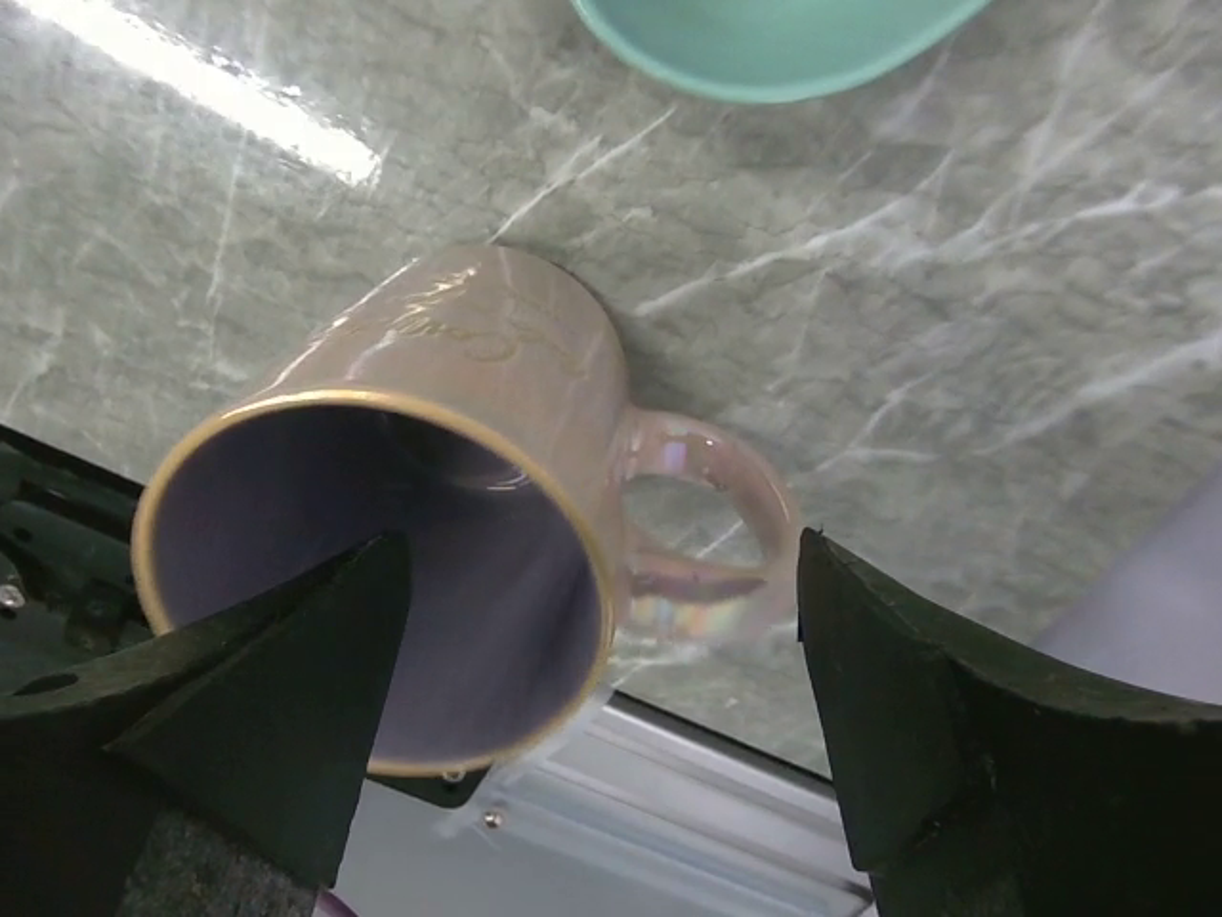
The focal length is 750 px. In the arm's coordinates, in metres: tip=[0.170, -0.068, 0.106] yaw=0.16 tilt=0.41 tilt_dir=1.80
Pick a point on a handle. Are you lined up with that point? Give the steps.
Handle: pixel (684, 597)
Where the gripper would land: (598, 548)
Gap right in the image ~ 0.017 m
Gap up in the image ~ -0.011 m
Image right, in the arm's axes = (cos(yaw), sin(yaw)) = (cos(0.16), sin(0.16)) = (0.987, 0.159)
Image up, in the arm's axes = (-sin(yaw), cos(yaw)) = (-0.159, 0.987)
Move = gap right * image right + gap up * image up = 0.017 * (0.987, 0.159) + (-0.011) * (-0.159, 0.987) = (0.019, -0.008) m
Target = tip + move = (0.170, -0.068) + (0.019, -0.008) = (0.189, -0.076) m
Distance to move = sqrt(0.019**2 + (-0.008)**2) = 0.021 m
Lined up (within 0.02 m)? 0.021 >= 0.02, so no
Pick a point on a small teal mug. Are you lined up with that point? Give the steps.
Small teal mug: pixel (718, 48)
Where the gripper would land: (598, 548)
Gap right in the image ~ 0.023 m
Gap up in the image ~ 0.090 m
Image right, in the arm's axes = (cos(yaw), sin(yaw)) = (cos(0.16), sin(0.16)) = (0.987, 0.159)
Image up, in the arm's axes = (-sin(yaw), cos(yaw)) = (-0.159, 0.987)
Move = gap right * image right + gap up * image up = 0.023 * (0.987, 0.159) + 0.090 * (-0.159, 0.987) = (0.008, 0.092) m
Target = tip + move = (0.170, -0.068) + (0.008, 0.092) = (0.178, 0.024) m
Distance to move = sqrt(0.008**2 + 0.092**2) = 0.092 m
Lined up (within 0.02 m)? 0.092 >= 0.02, so no
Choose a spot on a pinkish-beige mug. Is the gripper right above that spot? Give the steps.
Pinkish-beige mug: pixel (455, 415)
Where the gripper would land: (598, 548)
Gap right in the image ~ -0.021 m
Gap up in the image ~ 0.036 m
Image right, in the arm's axes = (cos(yaw), sin(yaw)) = (cos(0.16), sin(0.16)) = (0.987, 0.159)
Image up, in the arm's axes = (-sin(yaw), cos(yaw)) = (-0.159, 0.987)
Move = gap right * image right + gap up * image up = -0.021 * (0.987, 0.159) + 0.036 * (-0.159, 0.987) = (-0.026, 0.032) m
Target = tip + move = (0.170, -0.068) + (-0.026, 0.032) = (0.144, -0.036) m
Distance to move = sqrt((-0.026)**2 + 0.032**2) = 0.041 m
Lined up (within 0.02 m)? 0.041 >= 0.02, so no
